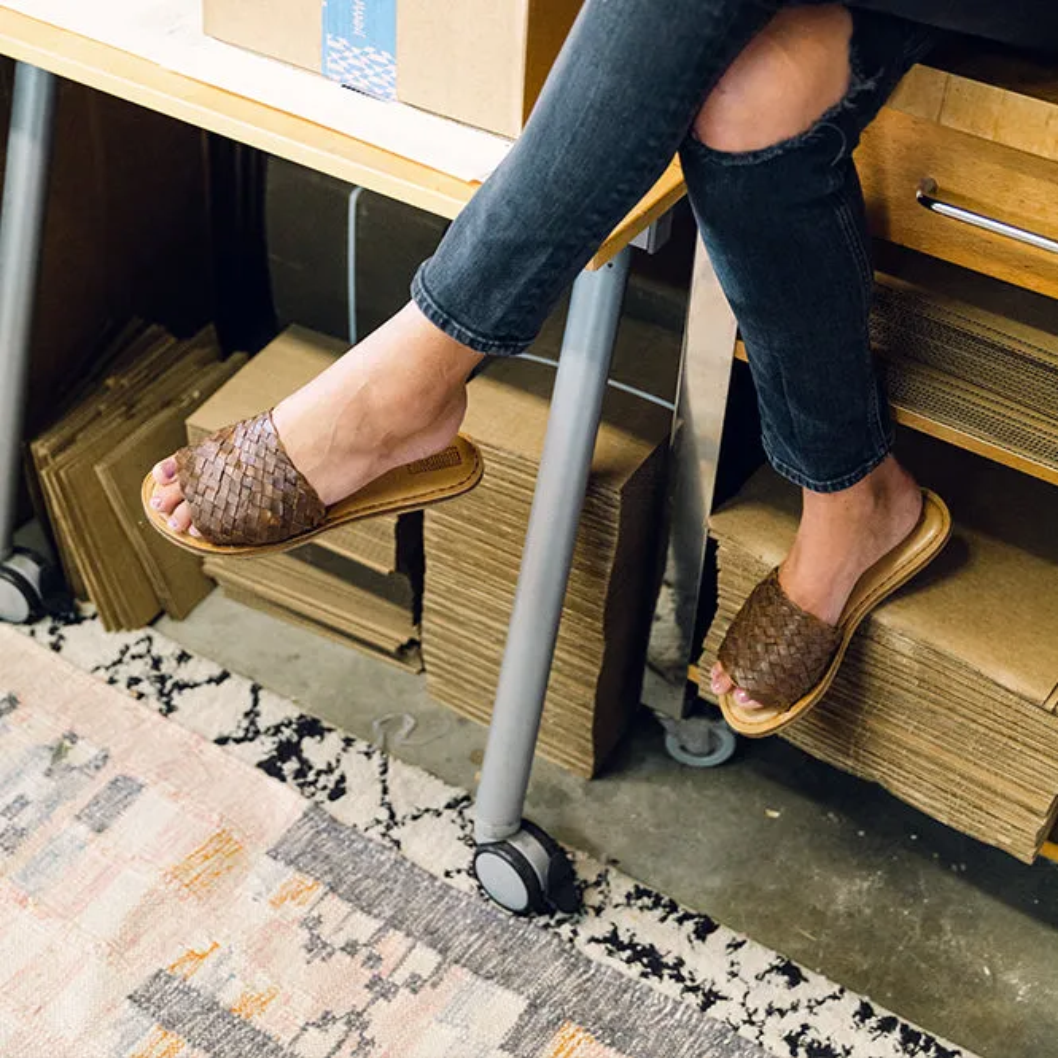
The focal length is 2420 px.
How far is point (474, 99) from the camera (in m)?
1.735
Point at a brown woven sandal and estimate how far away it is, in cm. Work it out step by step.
Position in the image: (282, 498)
Opposite edges: (142, 498), (479, 479)
Apparent span = sqrt((479 - 142)^2 + (498 - 479)^2) = 338 px
True span: about 24.5 cm
Depth = focal length * true span / apparent span = 2420 * 24.5 / 338 = 175.4 cm
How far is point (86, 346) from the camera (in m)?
2.332
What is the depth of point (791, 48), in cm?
155.5
